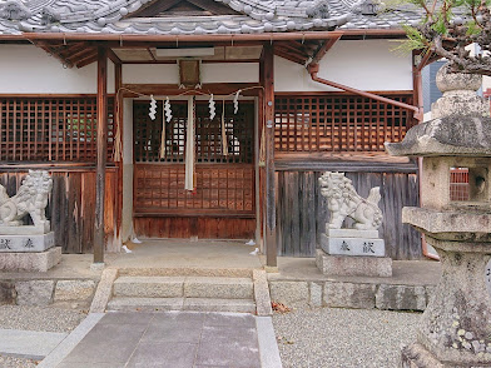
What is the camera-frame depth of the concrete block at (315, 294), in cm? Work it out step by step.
Edge pixels: (316, 282), (316, 306)
Physical size parallel to the image plane ≈ 37.5 cm
Apparent size = 306 − 282 = 24 px
Focal length ≈ 430 px
Distance from the camera = focal length × physical size ÷ apparent size = 430 × 37.5 ÷ 24 = 671.9 cm
